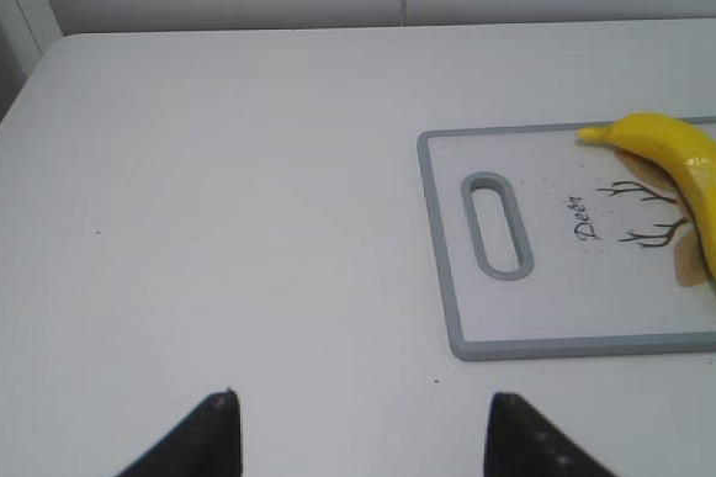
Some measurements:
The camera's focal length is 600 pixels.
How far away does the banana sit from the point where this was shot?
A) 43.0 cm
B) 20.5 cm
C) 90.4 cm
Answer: A
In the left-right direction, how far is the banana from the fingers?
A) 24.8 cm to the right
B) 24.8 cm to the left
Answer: A
